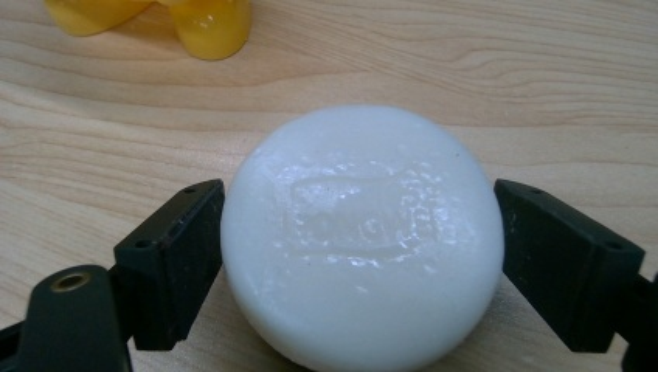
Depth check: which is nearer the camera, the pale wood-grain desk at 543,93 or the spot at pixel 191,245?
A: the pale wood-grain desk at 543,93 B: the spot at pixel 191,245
B

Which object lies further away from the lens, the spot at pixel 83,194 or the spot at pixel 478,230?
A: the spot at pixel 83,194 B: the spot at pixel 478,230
A

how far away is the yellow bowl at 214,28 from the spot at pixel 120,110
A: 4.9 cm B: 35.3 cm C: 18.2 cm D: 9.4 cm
A

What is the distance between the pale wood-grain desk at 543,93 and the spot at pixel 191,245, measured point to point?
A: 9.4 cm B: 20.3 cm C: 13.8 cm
C

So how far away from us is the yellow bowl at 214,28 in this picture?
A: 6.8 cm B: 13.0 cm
B

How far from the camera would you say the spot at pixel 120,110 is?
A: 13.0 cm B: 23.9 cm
A

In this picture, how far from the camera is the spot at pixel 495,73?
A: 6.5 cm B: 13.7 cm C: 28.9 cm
B

